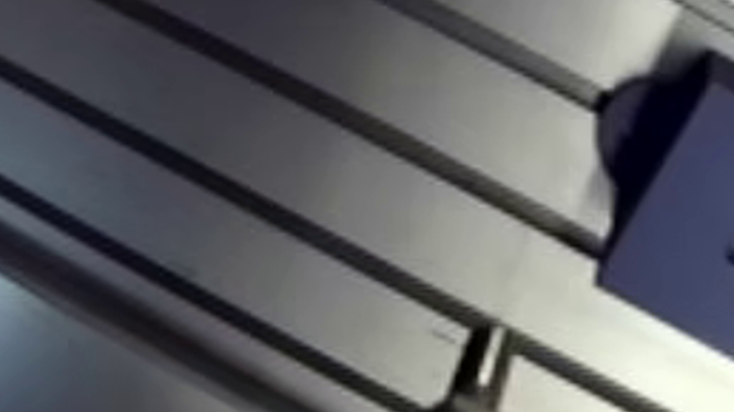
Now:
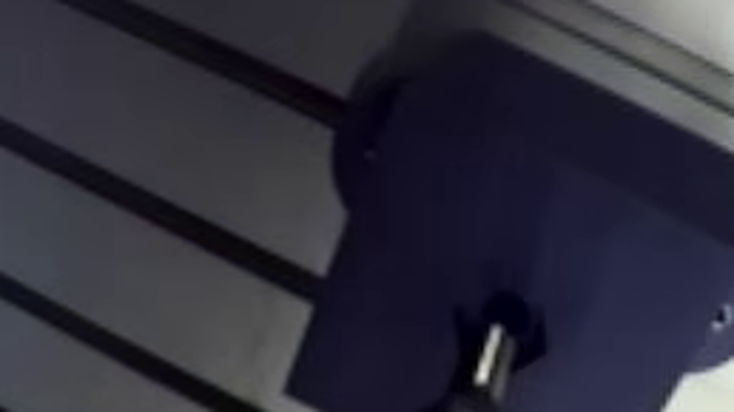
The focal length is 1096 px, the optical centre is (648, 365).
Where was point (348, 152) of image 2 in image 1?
[612, 132]
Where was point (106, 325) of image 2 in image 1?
[378, 253]
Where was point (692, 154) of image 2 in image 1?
out of view
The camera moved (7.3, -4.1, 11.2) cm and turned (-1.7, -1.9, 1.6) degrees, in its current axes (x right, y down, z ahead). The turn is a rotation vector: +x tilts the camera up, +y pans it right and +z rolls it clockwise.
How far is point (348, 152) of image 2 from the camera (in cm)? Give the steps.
In image 1: (612, 132)
Lens distortion: too large to triangulate
Estimated depth ≈ 26.5 cm
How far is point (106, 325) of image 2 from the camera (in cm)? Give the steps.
In image 1: (378, 253)
Lens distortion: too large to triangulate
Estimated depth ≈ 30.4 cm
